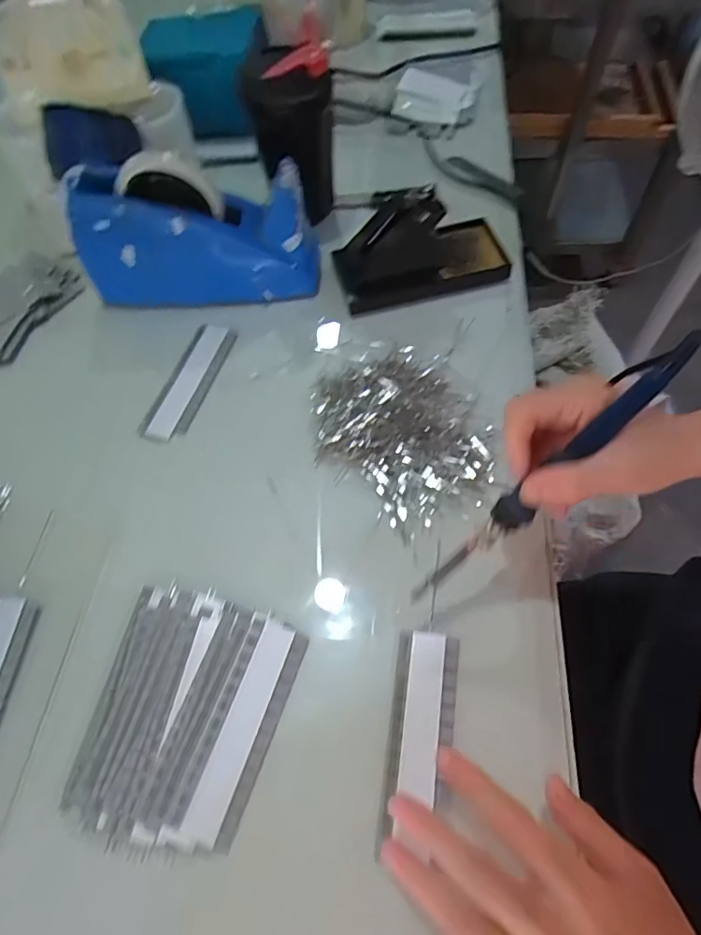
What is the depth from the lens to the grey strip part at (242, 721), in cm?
32.5
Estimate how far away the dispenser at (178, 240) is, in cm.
48.4
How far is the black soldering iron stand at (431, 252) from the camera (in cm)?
48.8
